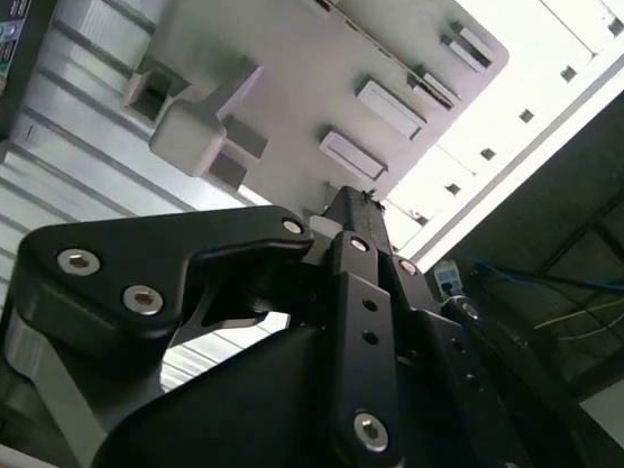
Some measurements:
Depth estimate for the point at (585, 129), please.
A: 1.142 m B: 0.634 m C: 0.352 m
A: 1.142 m
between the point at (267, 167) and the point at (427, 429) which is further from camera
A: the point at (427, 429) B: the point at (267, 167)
B: the point at (267, 167)
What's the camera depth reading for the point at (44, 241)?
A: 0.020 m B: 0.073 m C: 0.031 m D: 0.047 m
B: 0.073 m
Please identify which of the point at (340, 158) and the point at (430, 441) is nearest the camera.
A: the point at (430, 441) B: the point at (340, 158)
A: the point at (430, 441)
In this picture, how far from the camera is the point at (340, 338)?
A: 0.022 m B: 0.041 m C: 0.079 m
C: 0.079 m
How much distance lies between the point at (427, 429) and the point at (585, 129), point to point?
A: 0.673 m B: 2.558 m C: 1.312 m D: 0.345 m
C: 1.312 m
